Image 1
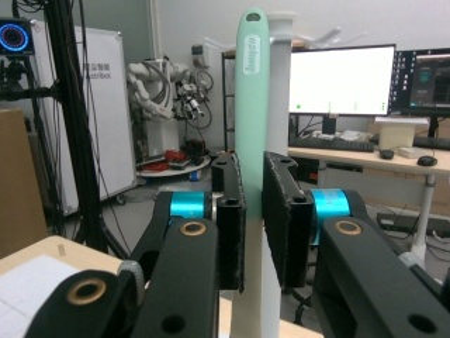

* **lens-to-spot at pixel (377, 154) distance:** 142 cm
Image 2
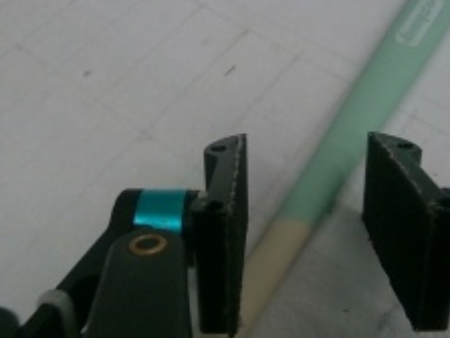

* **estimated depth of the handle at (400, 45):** 13 cm
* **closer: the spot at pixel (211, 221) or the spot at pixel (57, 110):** the spot at pixel (211, 221)
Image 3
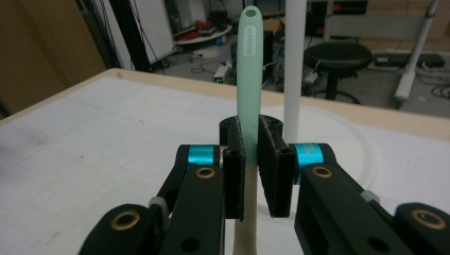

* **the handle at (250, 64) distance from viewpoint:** 11 cm
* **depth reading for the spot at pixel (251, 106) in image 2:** 13 cm
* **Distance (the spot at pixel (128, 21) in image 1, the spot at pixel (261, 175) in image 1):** 359 cm
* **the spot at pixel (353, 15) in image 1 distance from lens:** 237 cm
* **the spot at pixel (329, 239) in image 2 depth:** 10 cm
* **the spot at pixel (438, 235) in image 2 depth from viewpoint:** 6 cm
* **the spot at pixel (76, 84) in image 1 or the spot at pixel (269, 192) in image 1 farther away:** the spot at pixel (76, 84) in image 1
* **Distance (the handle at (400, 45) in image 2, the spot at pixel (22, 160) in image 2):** 11 cm
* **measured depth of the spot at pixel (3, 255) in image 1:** 172 cm
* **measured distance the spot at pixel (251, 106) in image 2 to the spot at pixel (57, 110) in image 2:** 6 cm
